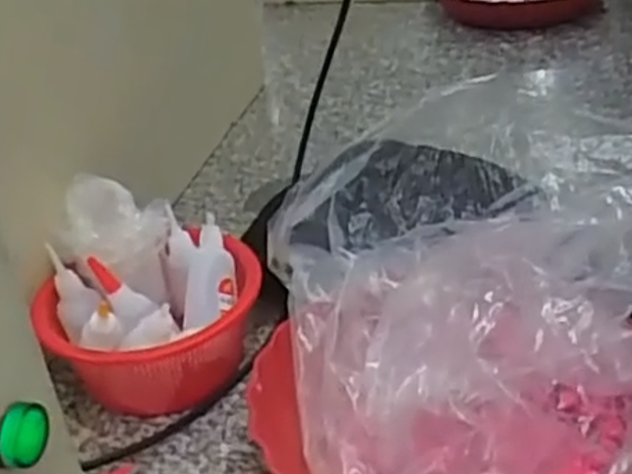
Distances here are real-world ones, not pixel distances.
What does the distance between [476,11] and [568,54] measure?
0.484 feet

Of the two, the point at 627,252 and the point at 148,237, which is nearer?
the point at 627,252

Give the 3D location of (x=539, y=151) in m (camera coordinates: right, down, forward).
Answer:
(0.168, -0.064, 0.646)

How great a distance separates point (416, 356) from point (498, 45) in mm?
710

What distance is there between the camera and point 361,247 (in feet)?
2.10

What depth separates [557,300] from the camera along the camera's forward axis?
0.47 metres

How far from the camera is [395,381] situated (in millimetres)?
493

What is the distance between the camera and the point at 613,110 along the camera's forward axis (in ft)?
3.12

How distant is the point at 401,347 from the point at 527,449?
97mm

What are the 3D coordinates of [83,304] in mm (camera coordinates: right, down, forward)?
(-162, 47, 617)

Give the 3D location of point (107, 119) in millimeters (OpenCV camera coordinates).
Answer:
(-346, -195, 1457)

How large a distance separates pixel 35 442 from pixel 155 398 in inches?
8.24

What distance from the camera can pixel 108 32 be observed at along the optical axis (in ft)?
4.07

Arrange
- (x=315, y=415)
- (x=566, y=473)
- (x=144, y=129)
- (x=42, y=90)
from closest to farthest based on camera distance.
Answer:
(x=566, y=473)
(x=315, y=415)
(x=42, y=90)
(x=144, y=129)

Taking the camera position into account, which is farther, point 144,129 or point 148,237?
point 144,129

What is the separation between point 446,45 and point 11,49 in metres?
0.62

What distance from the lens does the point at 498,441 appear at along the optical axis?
459mm

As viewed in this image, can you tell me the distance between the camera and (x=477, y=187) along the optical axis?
0.64 m

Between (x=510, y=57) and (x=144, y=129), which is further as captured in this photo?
(x=144, y=129)

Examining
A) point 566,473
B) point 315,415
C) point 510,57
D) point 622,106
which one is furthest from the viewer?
point 510,57

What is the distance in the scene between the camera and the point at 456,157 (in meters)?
0.65

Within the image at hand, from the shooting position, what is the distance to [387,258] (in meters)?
0.62

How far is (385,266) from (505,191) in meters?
0.10
